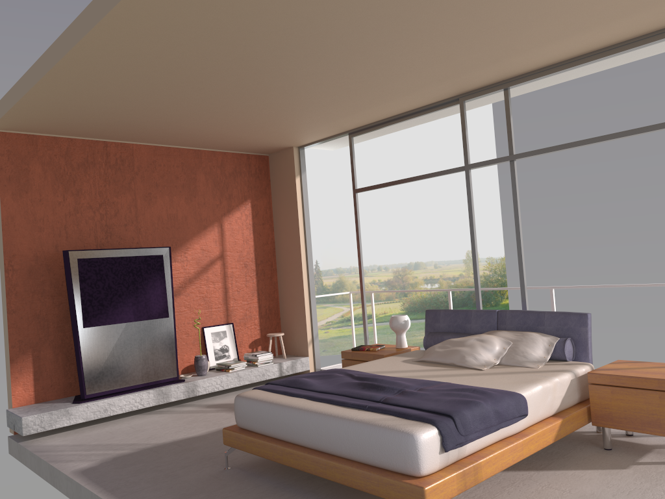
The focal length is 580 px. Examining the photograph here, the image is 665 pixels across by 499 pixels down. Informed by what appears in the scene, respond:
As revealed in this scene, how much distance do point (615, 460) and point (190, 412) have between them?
421cm

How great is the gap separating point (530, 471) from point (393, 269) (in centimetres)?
2112

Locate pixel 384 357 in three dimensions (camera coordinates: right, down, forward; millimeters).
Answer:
(517, 1063, 5699)

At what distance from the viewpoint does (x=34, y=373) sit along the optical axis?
6.08 m

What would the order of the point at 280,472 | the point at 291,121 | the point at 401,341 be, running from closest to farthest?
the point at 280,472 → the point at 401,341 → the point at 291,121

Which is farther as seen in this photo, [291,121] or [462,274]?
[462,274]

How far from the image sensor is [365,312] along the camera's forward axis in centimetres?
722

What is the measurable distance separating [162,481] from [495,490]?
236 centimetres

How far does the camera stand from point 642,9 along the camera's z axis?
13.7 feet

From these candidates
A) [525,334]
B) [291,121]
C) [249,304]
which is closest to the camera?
[525,334]

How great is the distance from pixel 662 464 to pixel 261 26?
400 centimetres

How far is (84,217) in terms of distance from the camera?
21.4ft

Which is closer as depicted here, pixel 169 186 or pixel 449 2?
pixel 449 2

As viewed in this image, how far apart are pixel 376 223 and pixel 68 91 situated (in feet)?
67.1

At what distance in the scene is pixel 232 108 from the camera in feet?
19.3

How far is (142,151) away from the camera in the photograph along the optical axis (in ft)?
23.2

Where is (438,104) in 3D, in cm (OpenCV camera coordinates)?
(115, -156, 624)

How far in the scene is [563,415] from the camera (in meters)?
4.06

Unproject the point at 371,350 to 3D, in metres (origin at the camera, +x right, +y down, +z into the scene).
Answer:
(0.40, 1.05, 6.01)

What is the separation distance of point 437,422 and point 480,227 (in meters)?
22.9

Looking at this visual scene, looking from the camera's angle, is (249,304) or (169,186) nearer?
(169,186)

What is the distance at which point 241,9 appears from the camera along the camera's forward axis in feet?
12.1

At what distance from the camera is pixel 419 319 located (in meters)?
25.0
